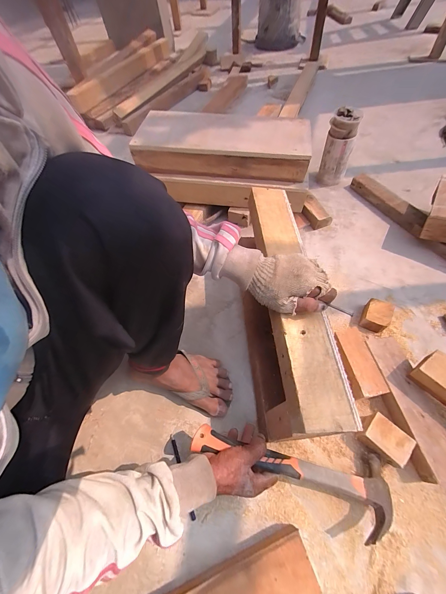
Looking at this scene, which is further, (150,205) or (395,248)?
(395,248)

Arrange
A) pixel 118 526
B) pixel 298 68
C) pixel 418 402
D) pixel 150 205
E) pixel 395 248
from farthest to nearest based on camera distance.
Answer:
pixel 298 68, pixel 395 248, pixel 418 402, pixel 118 526, pixel 150 205

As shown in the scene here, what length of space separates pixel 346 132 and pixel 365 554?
3.187 ft

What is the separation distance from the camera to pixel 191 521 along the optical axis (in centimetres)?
42.1

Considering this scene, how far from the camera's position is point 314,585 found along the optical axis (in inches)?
13.32

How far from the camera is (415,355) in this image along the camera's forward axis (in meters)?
0.55

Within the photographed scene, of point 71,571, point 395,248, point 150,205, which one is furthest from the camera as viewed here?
point 395,248

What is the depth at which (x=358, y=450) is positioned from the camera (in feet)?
1.50

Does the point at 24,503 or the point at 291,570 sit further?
the point at 291,570

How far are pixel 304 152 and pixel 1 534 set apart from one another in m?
0.83

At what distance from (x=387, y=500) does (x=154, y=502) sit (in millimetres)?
363

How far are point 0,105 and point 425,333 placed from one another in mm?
768

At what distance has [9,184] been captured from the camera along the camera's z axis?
0.507ft

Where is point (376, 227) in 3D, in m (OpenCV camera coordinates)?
(0.478, -0.216, 0.762)

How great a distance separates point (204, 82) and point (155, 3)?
1.793 ft

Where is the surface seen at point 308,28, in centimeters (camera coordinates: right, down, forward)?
(62.3, -196.2, 179.2)

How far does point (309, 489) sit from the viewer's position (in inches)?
17.06

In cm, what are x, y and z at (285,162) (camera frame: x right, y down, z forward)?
(16.6, -35.5, 64.7)

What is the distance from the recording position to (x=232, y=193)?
742 millimetres

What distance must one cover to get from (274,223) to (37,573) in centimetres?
56.6

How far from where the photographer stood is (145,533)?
28.0cm

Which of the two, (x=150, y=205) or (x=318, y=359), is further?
(x=318, y=359)

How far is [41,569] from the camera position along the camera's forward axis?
0.23 m
